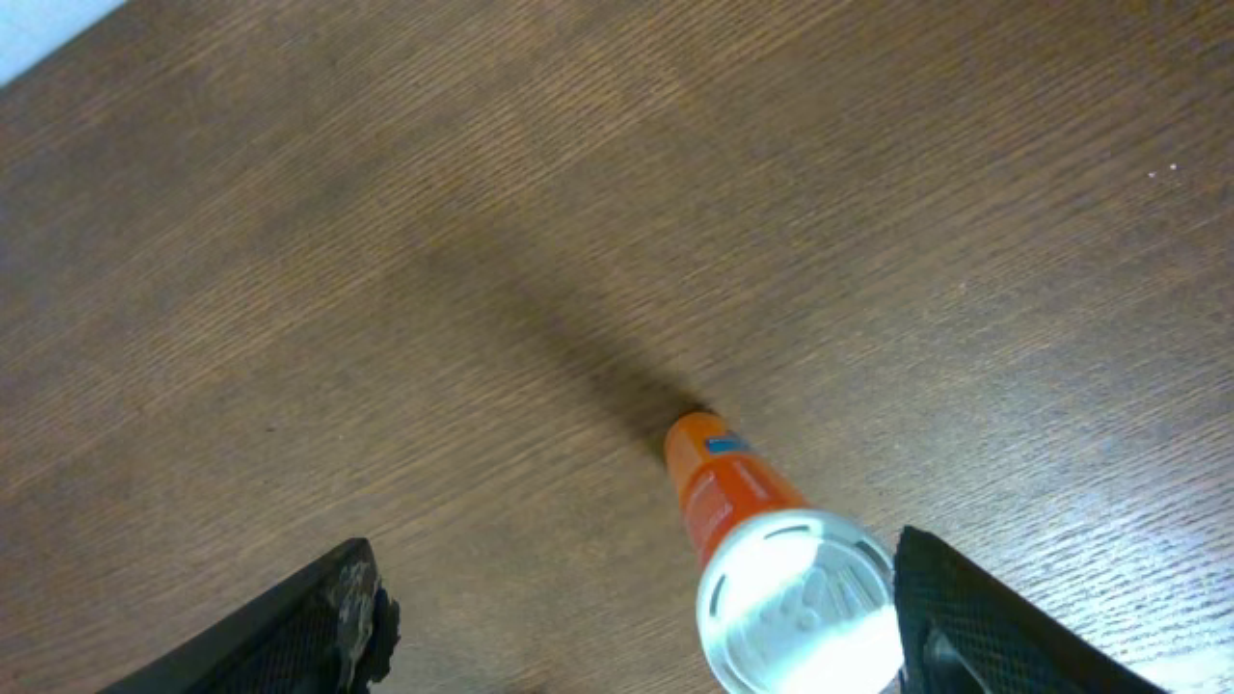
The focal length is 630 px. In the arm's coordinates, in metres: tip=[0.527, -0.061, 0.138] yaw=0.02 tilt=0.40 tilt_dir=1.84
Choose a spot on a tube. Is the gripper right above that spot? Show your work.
Tube: at (760, 540)
Where the gripper would land: (653, 421)
Gap right in the picture ~ 0.023 m
Gap up in the picture ~ 0.004 m
Picture right, in the arm's axes = (cos(yaw), sin(yaw)) = (cos(0.02), sin(0.02)) = (1.000, 0.020)
Picture up, in the arm's axes = (-sin(yaw), cos(yaw)) = (-0.020, 1.000)
Move = gap right * picture right + gap up * picture up = 0.023 * (1.000, 0.020) + 0.004 * (-0.020, 1.000) = (0.023, 0.004) m
New position = tip + move = (0.527, -0.061) + (0.023, 0.004) = (0.550, -0.057) m
Distance to move = sqrt(0.023**2 + 0.004**2) = 0.023 m
Lined up (within 0.02 m)? 0.023 >= 0.02, so no
